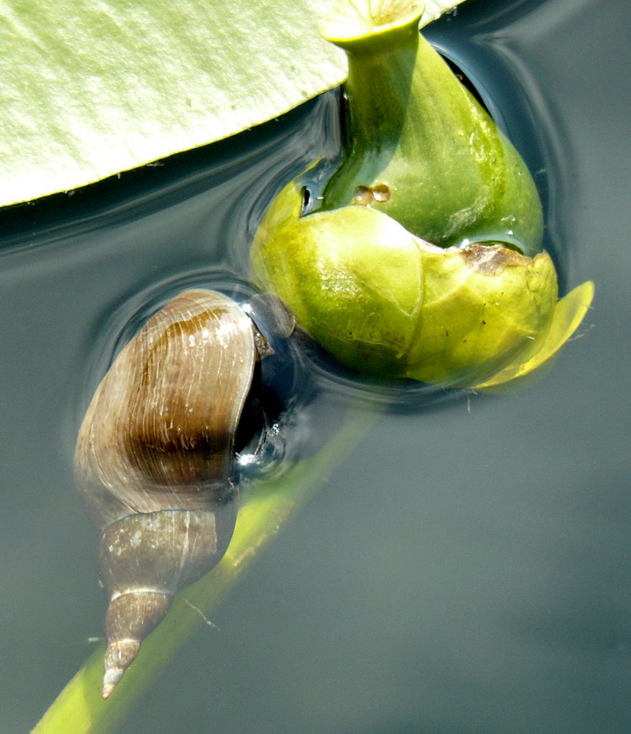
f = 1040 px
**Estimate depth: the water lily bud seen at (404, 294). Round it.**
Around 11 cm

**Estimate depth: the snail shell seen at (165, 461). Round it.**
Around 12 cm

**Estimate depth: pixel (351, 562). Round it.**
Around 13 cm

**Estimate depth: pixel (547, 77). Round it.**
Around 14 cm

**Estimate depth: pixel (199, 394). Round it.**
Around 12 cm

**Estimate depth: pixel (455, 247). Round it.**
Around 12 cm

